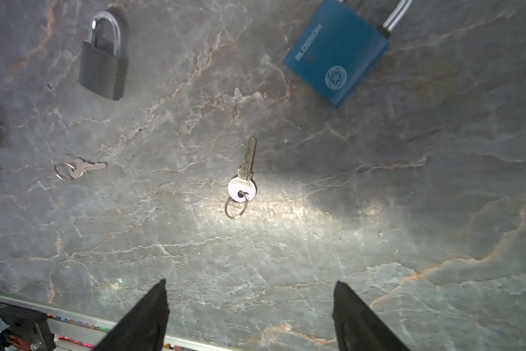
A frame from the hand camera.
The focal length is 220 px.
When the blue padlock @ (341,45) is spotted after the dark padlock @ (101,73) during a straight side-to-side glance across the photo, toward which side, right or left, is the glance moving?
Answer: right
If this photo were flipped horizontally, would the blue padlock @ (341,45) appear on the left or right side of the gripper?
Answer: left
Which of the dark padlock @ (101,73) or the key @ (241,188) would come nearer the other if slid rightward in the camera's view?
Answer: the dark padlock
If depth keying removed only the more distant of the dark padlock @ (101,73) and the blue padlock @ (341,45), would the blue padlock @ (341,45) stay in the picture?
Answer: yes
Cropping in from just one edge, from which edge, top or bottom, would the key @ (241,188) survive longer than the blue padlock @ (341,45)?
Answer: top
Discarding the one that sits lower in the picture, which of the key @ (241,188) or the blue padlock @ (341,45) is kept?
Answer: the blue padlock
